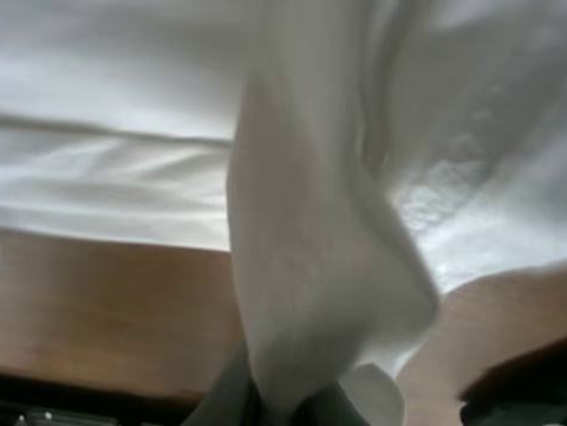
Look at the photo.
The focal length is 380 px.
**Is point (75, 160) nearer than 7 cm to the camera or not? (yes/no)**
no

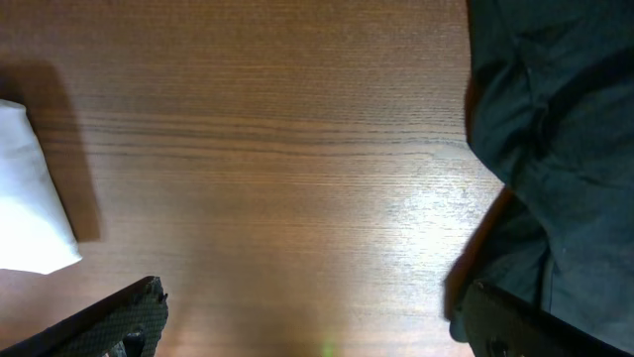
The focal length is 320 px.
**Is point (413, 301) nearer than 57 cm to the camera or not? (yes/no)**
yes

